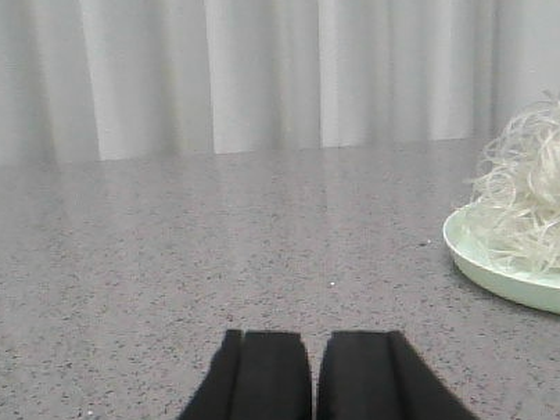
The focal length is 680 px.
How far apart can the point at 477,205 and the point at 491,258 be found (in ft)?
0.227

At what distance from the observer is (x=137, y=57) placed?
2.556 ft

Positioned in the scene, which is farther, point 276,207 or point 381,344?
point 276,207

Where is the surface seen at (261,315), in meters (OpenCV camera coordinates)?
(-0.011, 0.060, 0.386)

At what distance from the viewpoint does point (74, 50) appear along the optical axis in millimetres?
779

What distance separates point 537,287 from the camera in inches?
13.77

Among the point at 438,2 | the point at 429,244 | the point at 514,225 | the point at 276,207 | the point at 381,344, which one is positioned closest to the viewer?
the point at 381,344

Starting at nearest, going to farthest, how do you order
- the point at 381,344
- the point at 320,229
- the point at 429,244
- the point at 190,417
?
1. the point at 190,417
2. the point at 381,344
3. the point at 429,244
4. the point at 320,229

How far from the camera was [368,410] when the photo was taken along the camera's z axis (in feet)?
0.305

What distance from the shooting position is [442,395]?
0.090 metres

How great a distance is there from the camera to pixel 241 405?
0.093 m

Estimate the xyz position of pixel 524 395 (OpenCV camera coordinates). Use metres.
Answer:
(0.106, 0.081, 0.290)

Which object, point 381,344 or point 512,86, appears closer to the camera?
point 381,344

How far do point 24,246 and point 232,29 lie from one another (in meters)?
0.353

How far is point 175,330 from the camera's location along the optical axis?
0.376m

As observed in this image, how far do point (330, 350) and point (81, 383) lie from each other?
0.820 feet

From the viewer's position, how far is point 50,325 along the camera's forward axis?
39.6 cm

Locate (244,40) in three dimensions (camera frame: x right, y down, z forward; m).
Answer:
(-0.039, -0.190, 0.769)

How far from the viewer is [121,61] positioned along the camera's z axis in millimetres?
776

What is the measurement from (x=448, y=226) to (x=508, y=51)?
16.90 inches

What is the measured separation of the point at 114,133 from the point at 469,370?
0.584m

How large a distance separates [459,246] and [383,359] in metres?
0.336
